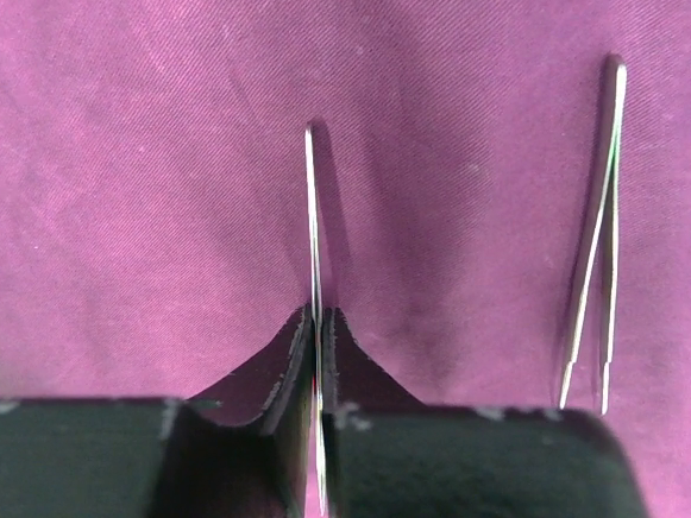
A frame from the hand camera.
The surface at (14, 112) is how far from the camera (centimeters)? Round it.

13 cm

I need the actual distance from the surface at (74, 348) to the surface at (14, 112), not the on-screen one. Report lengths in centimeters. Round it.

9 cm

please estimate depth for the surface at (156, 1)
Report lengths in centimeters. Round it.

11 cm

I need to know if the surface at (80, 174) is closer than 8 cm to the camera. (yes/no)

no

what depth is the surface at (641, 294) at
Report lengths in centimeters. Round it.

13 cm

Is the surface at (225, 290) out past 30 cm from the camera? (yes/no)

no

